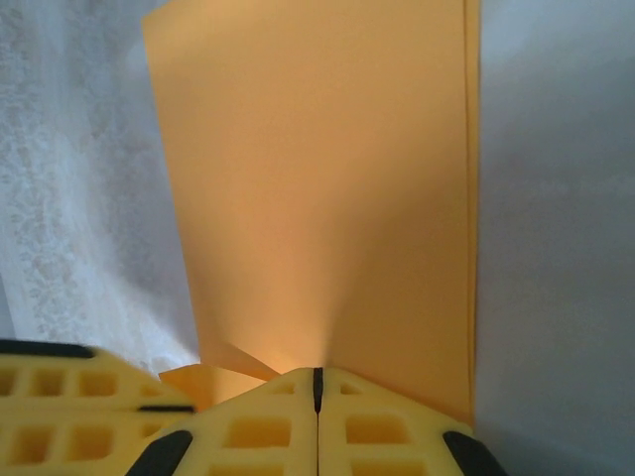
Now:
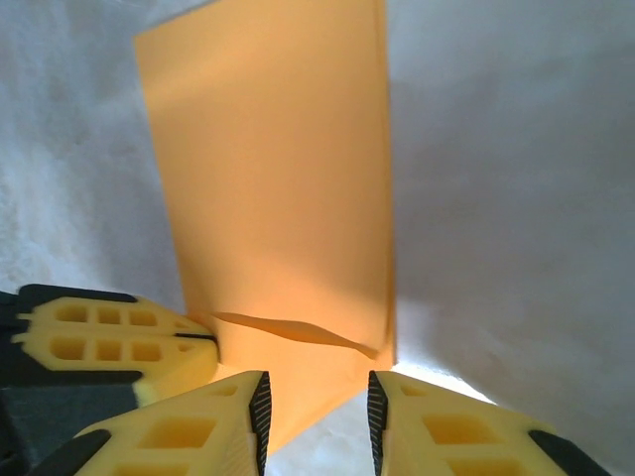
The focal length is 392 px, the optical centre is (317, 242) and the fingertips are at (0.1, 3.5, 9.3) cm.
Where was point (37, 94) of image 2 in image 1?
[58, 79]
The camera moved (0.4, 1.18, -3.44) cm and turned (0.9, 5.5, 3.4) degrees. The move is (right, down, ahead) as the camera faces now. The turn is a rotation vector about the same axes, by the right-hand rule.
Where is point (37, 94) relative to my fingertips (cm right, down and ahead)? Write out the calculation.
In image 1: (58, 79)
Lens distortion: small
Without the rotation = (58, 79) rotated by (-0.9, -5.5, -3.4) degrees = (-8, 92)
Shift in x = -8 - 37 = -45 px
Pixels from centre = -8 - 317 = -325 px
Depth = (focal length * move right - pixels from centre * move ahead) / shift = (392 * 0.4 - (-325) * (-3.44)) / (-45) = (156.8 - 1118) / (-45) = -961.2 / (-45) = 21.4 cm
Right of the camera ~ -15.6 cm
Down from the camera ~ -8.2 cm
From the fingertips = (right, down, depth) - fingertips = (-15.6, -8.2, 21.4) - (0.1, 3.5, 9.3) = (-15.7, -11.7, 12.1) cm
Would closing now pinch that exact spot? no
